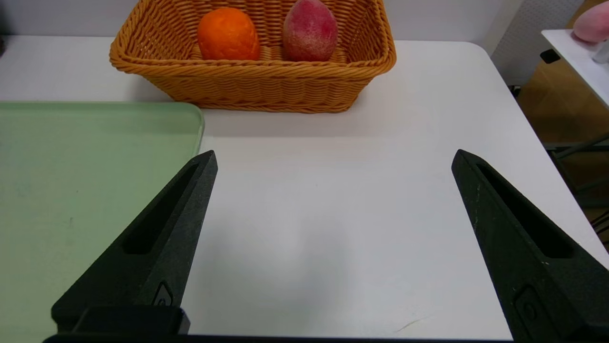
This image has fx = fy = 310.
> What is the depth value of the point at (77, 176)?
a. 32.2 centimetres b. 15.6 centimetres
a
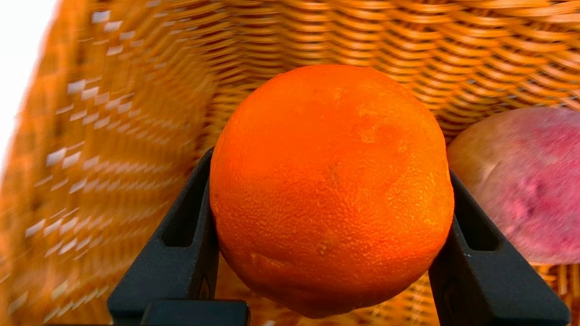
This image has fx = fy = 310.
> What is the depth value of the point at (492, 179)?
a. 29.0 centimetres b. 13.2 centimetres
b
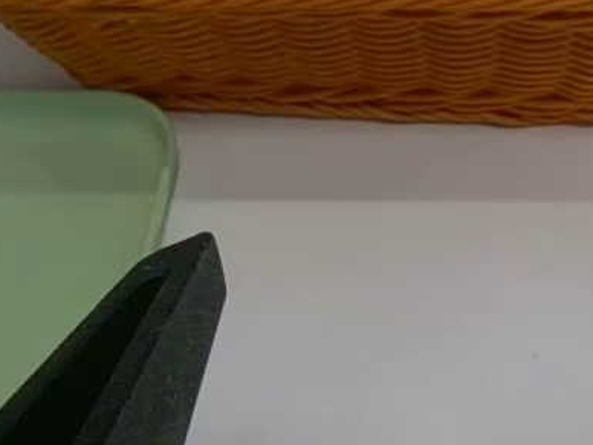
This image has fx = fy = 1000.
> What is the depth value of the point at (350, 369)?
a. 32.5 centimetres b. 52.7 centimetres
a
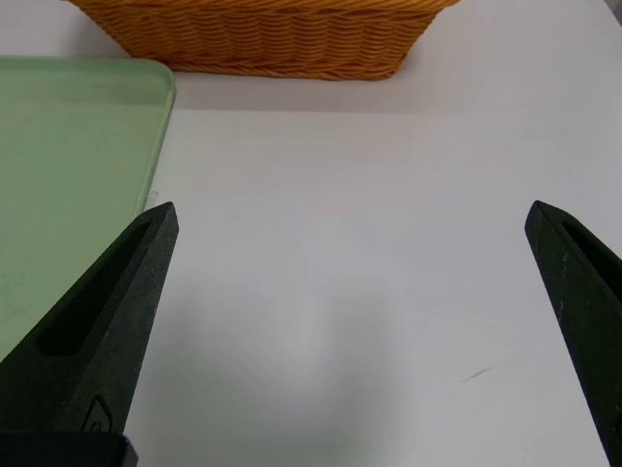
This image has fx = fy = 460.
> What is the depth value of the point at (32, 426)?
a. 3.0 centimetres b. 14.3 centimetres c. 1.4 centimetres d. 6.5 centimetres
d
